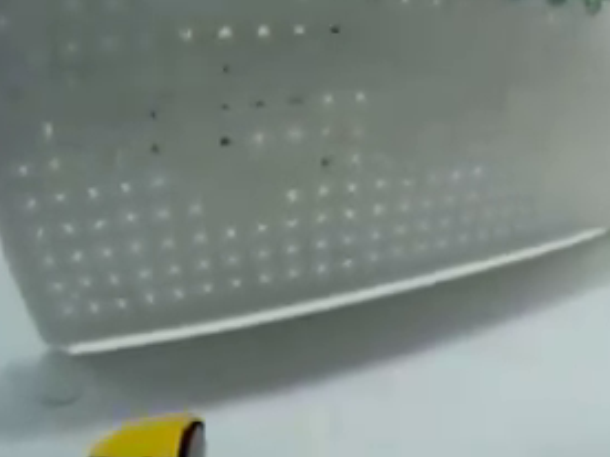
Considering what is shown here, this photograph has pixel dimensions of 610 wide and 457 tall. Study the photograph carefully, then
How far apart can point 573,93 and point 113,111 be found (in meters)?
0.42

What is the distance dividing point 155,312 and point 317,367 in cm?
14.7

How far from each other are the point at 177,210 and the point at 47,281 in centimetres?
13.2

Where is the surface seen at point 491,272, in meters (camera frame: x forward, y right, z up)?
(0.493, 0.206, -0.051)

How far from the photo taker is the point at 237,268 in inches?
15.58

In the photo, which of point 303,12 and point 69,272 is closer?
point 303,12

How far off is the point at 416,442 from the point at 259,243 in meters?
0.20

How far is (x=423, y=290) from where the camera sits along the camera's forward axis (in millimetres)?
471

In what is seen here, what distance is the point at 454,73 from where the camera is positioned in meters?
0.35

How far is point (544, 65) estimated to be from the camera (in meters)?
0.37

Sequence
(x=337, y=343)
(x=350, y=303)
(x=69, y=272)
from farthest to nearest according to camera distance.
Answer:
(x=350, y=303) → (x=337, y=343) → (x=69, y=272)

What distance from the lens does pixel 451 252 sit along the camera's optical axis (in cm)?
46.8

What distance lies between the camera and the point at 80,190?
317 mm

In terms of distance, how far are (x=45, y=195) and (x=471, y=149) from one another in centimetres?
36.1

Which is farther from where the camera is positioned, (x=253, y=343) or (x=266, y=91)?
(x=253, y=343)

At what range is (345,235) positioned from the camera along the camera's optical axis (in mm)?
413

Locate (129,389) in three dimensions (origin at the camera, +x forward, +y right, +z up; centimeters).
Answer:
(36.6, -15.6, -13.3)

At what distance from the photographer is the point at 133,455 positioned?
0.09 meters

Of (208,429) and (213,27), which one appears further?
(208,429)

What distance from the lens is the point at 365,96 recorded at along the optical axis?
0.34 m

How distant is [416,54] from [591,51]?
20.5 centimetres

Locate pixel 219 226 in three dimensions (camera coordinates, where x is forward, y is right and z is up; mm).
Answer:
(370, -68, 1)

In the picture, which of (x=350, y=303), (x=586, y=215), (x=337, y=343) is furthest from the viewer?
(x=586, y=215)
